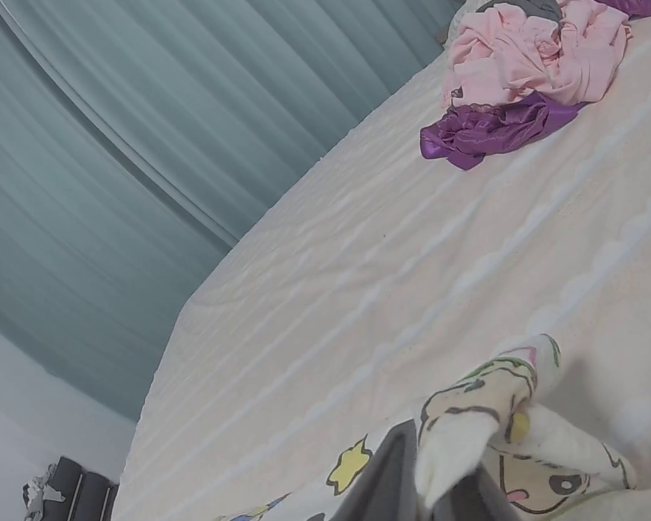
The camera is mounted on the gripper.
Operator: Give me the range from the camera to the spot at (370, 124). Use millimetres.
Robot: Approximately 975 mm.
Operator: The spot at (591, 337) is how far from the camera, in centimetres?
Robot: Depth: 12.9 cm.
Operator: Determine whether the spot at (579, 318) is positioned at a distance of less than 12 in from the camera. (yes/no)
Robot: Yes
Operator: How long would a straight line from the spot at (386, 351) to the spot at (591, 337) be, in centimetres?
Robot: Close to 15.7 cm.
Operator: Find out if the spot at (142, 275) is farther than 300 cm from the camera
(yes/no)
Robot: No
